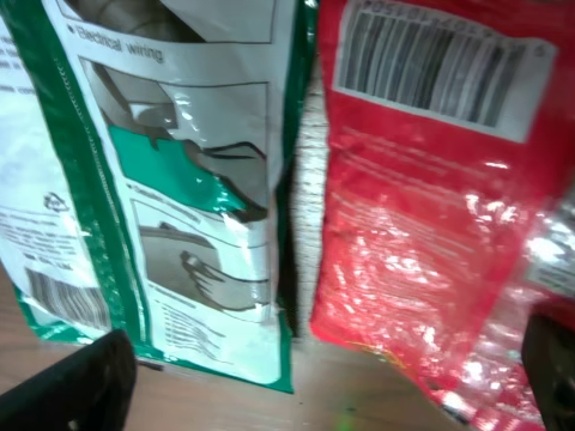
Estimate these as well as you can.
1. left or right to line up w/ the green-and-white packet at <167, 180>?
left
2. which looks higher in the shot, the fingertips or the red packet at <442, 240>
the red packet at <442, 240>
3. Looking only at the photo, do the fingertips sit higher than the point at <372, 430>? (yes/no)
yes
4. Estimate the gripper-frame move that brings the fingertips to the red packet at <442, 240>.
30 mm to the right / 26 mm up / 12 mm forward
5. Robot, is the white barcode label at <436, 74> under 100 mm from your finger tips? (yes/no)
yes
